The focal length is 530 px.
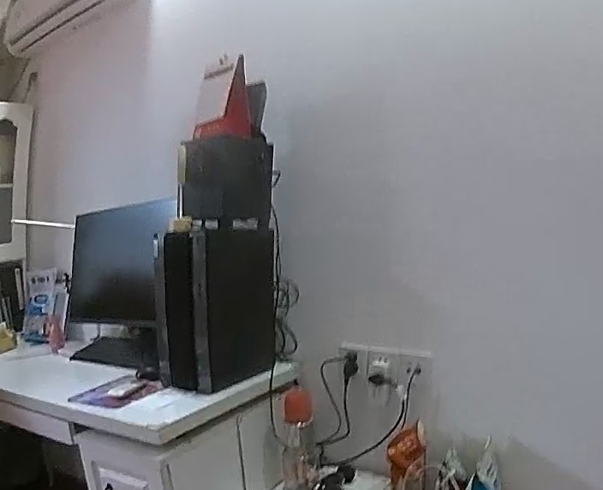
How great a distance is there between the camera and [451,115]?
1.21 metres

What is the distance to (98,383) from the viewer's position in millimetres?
1296

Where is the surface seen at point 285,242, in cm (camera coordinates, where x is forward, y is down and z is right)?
(144.1, -0.7, -4.3)

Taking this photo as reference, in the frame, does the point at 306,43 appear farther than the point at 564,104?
Yes

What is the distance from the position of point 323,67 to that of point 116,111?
33.70 inches

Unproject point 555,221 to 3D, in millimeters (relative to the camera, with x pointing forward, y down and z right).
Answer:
(1071, -72, 545)

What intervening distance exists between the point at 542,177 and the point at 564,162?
6.1cm

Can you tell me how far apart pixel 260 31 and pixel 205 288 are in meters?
0.83

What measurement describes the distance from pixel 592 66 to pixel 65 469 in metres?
2.50

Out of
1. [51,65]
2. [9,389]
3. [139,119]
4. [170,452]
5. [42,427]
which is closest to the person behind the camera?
[170,452]

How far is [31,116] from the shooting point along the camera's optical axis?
2.17 m

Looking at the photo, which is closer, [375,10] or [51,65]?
[375,10]

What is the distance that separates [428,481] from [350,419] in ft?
0.88

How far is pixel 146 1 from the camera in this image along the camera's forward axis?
1.82 meters

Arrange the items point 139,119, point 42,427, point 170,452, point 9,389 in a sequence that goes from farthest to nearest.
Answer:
point 139,119, point 9,389, point 42,427, point 170,452

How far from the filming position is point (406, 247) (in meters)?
1.26

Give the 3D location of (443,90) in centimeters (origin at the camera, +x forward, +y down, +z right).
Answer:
(122.3, -38.8, 31.6)

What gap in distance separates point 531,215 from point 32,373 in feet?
4.79

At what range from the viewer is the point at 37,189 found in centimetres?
214.1

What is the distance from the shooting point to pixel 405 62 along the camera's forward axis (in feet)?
4.18

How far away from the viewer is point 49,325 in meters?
1.93

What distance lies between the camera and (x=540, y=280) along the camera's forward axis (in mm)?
1086

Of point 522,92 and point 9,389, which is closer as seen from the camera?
point 522,92
